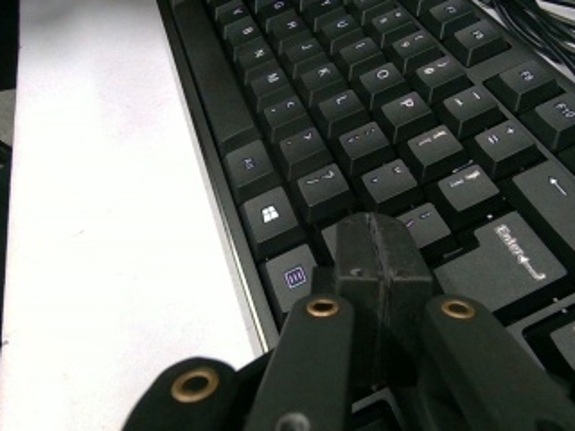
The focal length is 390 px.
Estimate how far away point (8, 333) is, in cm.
14.1
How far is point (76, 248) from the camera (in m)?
0.16
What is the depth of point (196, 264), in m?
0.14
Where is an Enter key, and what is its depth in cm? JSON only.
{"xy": [511, 257], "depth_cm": 10.3}
